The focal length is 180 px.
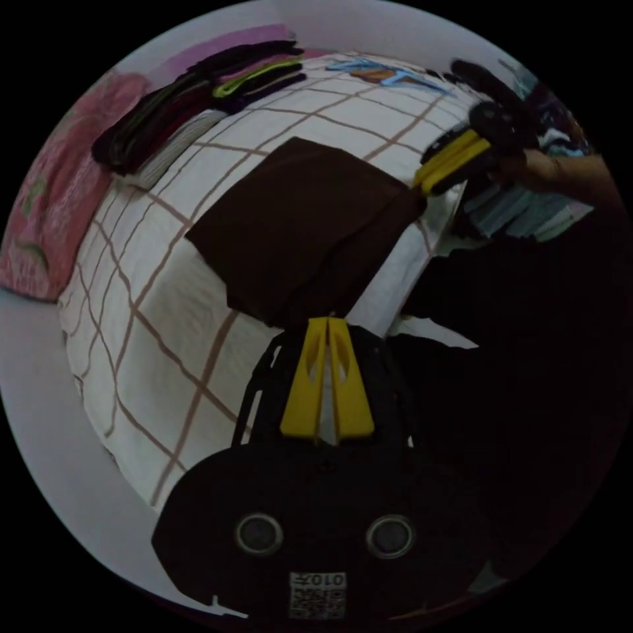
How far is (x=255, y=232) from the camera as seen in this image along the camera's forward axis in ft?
0.829

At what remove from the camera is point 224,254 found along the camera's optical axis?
0.256 meters

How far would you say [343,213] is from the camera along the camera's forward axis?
25.8 cm

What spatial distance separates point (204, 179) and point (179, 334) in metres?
0.359

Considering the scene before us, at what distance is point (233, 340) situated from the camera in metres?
0.261

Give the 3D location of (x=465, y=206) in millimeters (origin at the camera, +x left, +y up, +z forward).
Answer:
(-777, 620, 676)

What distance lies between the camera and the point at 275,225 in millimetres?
253

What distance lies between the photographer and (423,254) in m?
0.303

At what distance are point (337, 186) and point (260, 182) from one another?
0.444ft

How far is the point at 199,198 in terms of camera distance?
0.976 ft

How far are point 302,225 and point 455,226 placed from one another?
45.45 inches

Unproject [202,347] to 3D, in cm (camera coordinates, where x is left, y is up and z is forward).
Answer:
(19.3, -3.9, 26.6)

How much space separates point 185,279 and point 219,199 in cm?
15.9

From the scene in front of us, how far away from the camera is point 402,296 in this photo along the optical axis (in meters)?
0.299

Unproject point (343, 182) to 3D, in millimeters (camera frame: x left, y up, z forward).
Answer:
(-41, 244, 264)

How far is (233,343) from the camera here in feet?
0.857

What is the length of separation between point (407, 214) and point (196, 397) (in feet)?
1.568

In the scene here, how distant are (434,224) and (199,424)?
59.0cm
